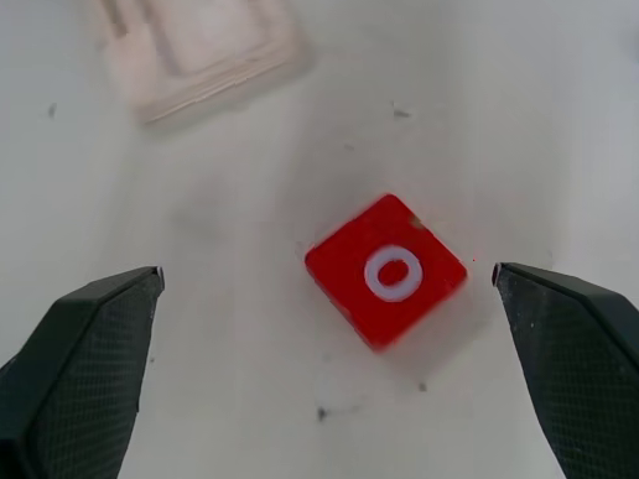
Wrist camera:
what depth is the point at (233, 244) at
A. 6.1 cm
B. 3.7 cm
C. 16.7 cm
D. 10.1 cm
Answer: C. 16.7 cm
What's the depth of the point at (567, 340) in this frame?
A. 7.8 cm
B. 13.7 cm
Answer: A. 7.8 cm
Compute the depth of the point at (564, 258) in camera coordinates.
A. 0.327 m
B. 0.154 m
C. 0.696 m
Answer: B. 0.154 m
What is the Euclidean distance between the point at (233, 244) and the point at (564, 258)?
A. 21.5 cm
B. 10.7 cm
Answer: B. 10.7 cm
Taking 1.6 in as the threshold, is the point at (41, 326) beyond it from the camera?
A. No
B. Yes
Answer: B. Yes
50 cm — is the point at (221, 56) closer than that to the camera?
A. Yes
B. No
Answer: A. Yes
